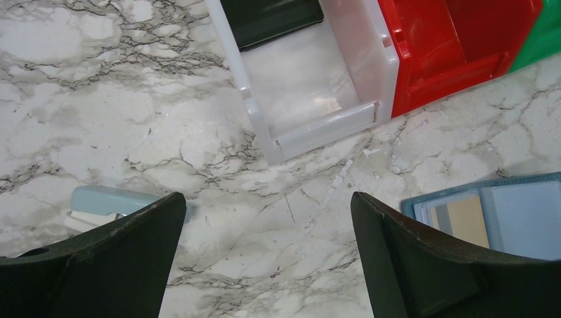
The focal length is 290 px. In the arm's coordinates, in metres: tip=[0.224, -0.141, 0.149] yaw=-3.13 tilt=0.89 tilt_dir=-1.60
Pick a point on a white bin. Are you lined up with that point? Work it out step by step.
White bin: at (316, 79)
Where the gripper would land, going straight down: (267, 184)
Error right in the picture ≈ 0.048 m
Error up in the picture ≈ 0.103 m
Picture right, in the arm's axes = (cos(yaw), sin(yaw)) = (cos(-3.13), sin(-3.13)) = (-1.000, -0.012)
Picture up, in the arm's axes = (-sin(yaw), cos(yaw)) = (0.012, -1.000)
Move = error right · picture right + error up · picture up = 0.048 · (-1.000, -0.012) + 0.103 · (0.012, -1.000) = (-0.047, -0.104) m
Target = tip + move = (0.224, -0.141) + (-0.047, -0.104) = (0.177, -0.245) m
Length of the move = √((-0.047)² + (-0.104)²) = 0.114 m
Lined up (within 0.02 m)? 0.114 ≥ 0.02, so no
